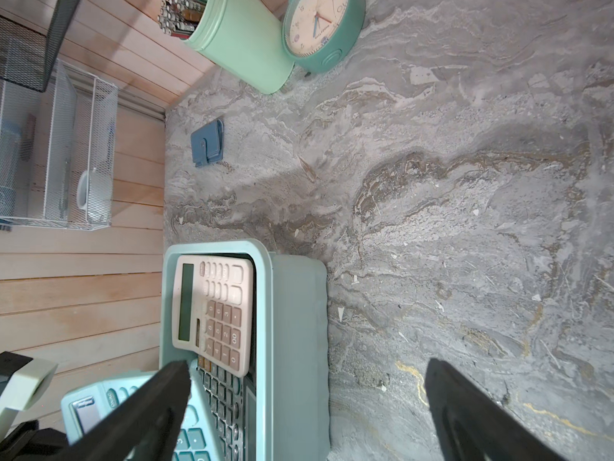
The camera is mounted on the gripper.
the point at (x=468, y=248) camera distance: 10.5 inches
the point at (x=337, y=191) z distance from camera: 14.6 inches
spatial distance the point at (x=468, y=248) to the point at (x=479, y=66): 7.0 inches
estimated depth of the point at (x=459, y=364): 10.4 inches
the point at (x=12, y=430) camera range: 9.2 inches
measured depth of the point at (x=251, y=315): 11.1 inches
